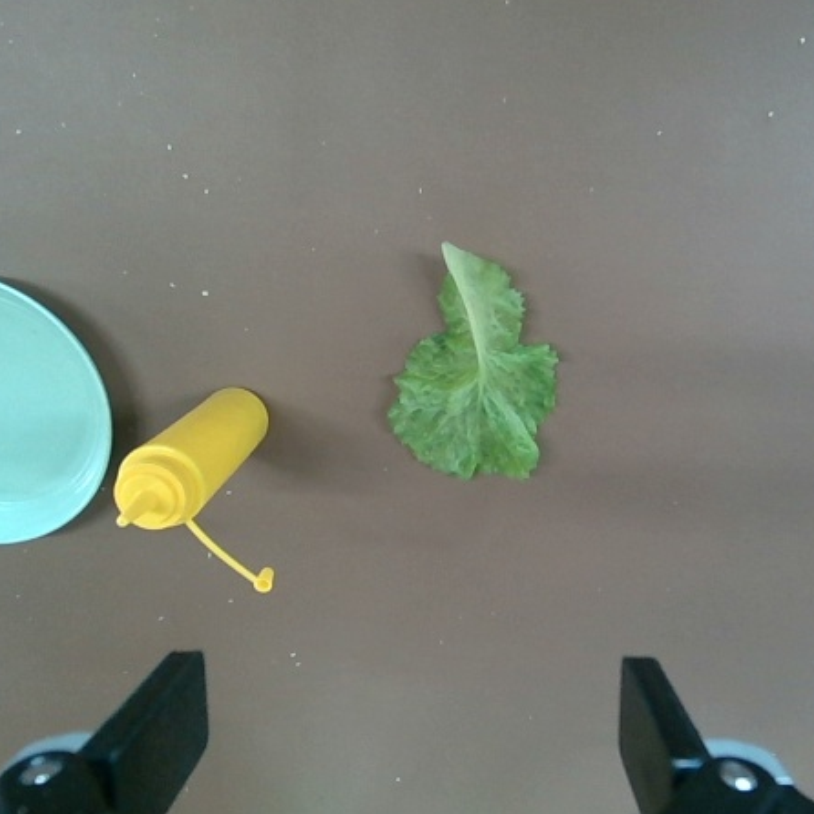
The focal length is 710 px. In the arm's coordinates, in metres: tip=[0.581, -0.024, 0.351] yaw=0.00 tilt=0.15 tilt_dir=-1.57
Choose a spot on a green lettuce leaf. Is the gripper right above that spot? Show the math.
Green lettuce leaf: at (475, 389)
Going straight down, the gripper lands at: (444, 371)
Offset right in the picture ≈ 0.020 m
Offset up in the picture ≈ -0.011 m
Picture right, in the arm's axes = (cos(yaw), sin(yaw)) = (cos(0.00), sin(0.00)) = (1.000, 0.000)
Picture up, in the arm's axes = (-sin(yaw), cos(yaw)) = (0.000, 1.000)
Move = offset right * picture right + offset up * picture up = 0.020 * (1.000, 0.000) + (-0.011) * (0.000, 1.000) = (0.020, -0.011) m
Goal = tip + move = (0.581, -0.024) + (0.020, -0.011) = (0.601, -0.035) m
Distance to move = sqrt(0.020^2 + (-0.011)^2) = 0.023 m
Lined up (within 0.02 m)? 0.023 >= 0.02, so no
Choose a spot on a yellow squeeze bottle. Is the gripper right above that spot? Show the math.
Yellow squeeze bottle: at (172, 475)
Going straight down, the gripper lands at: (444, 371)
Offset right in the picture ≈ -0.141 m
Offset up in the picture ≈ -0.025 m
Picture right, in the arm's axes = (cos(yaw), sin(yaw)) = (cos(0.00), sin(0.00)) = (1.000, 0.000)
Picture up, in the arm's axes = (-sin(yaw), cos(yaw)) = (0.000, 1.000)
Move = offset right * picture right + offset up * picture up = -0.141 * (1.000, 0.000) + (-0.025) * (0.000, 1.000) = (-0.141, -0.025) m
Goal = tip + move = (0.581, -0.024) + (-0.141, -0.025) = (0.440, -0.049) m
Distance to move = sqrt((-0.141)^2 + (-0.025)^2) = 0.143 m
Lined up (within 0.02 m)? 0.143 >= 0.02, so no
